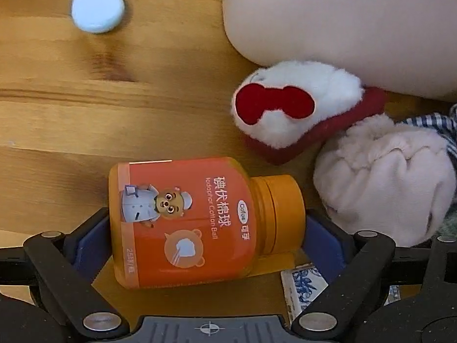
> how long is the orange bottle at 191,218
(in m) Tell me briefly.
Best guess, 0.071 m.
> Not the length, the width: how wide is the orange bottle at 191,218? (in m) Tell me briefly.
About 0.046 m, judging by the image.
